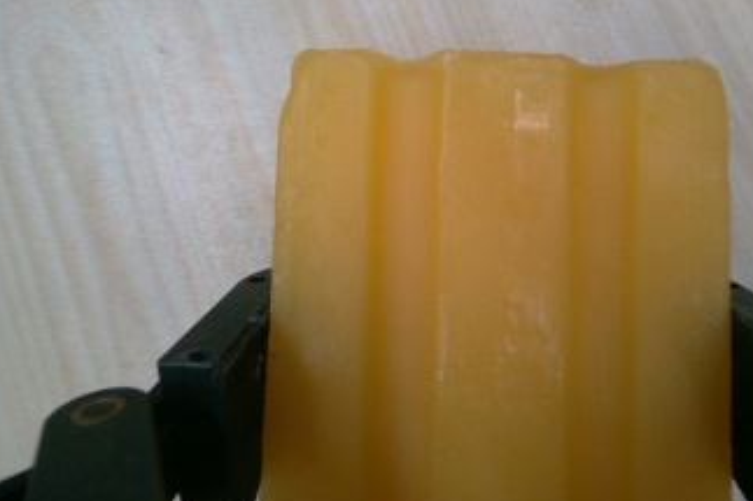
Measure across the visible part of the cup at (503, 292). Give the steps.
True size ≈ 6.8 cm
Edge pixels: (271, 292), (728, 292)
Apparent size = 728 - 271 = 457 px
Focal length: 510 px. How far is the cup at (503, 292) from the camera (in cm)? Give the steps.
Distance = focal length * true size / apparent size = 510 * 6.8 / 457 = 7.6 cm
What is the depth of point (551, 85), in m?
0.07
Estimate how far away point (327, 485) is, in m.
0.07
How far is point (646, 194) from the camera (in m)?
0.07
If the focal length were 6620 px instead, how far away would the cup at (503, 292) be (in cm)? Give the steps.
Distance = focal length * true size / apparent size = 6620 * 6.8 / 457 = 98.5 cm
